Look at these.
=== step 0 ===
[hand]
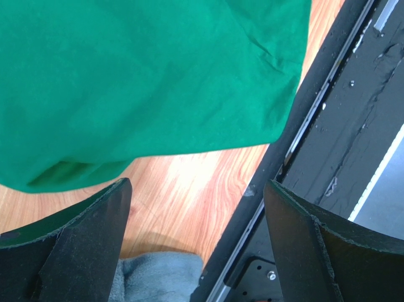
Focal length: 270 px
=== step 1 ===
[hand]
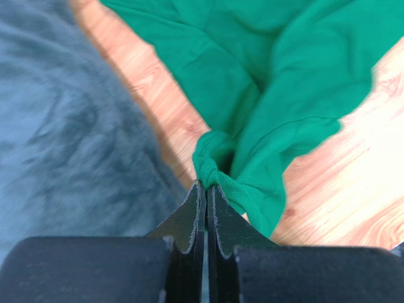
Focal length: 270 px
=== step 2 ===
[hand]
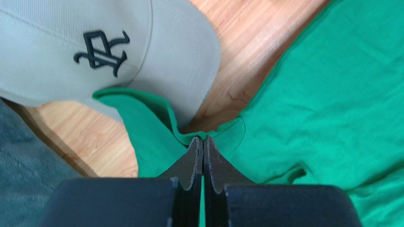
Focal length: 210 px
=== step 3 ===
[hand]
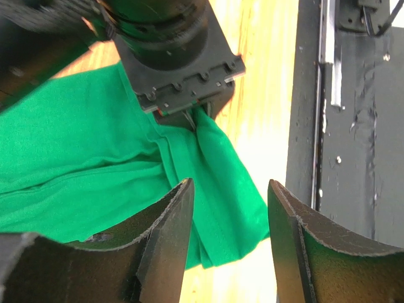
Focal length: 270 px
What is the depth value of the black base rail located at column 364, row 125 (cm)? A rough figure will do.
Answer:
30 centimetres or so.
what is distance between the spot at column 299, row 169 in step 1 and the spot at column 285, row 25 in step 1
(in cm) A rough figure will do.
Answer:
Straight line: 18 centimetres.
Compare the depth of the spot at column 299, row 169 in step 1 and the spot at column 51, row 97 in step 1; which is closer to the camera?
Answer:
Going with the spot at column 51, row 97 in step 1.
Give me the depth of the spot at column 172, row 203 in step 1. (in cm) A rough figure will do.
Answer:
Somewhere near 32 centimetres.
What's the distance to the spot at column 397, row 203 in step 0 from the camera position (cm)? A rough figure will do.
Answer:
Close to 38 centimetres.
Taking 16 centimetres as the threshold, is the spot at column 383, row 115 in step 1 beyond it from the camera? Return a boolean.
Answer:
true
